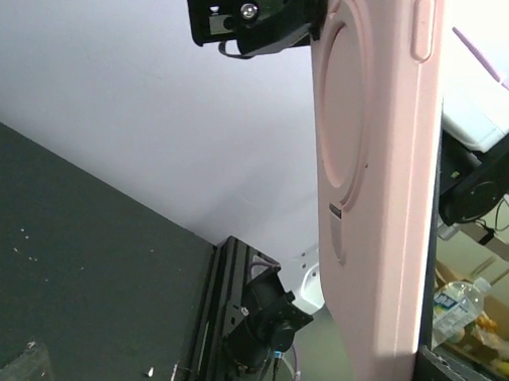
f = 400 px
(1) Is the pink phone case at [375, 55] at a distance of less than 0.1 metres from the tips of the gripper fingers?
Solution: Yes
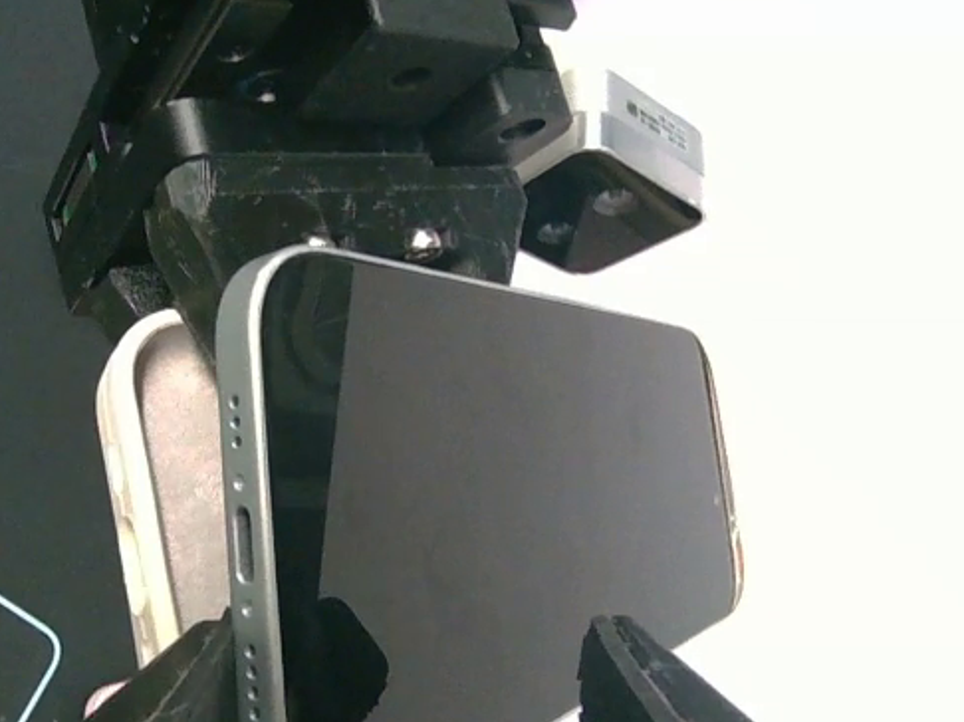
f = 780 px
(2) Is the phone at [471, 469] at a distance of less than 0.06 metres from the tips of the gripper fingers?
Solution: Yes
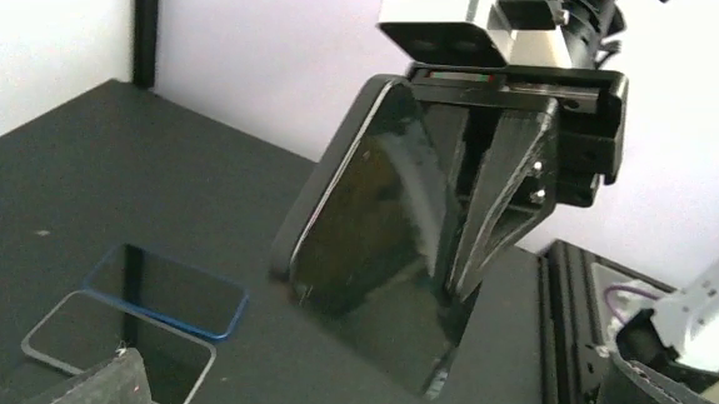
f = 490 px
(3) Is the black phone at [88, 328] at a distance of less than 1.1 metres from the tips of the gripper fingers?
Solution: Yes
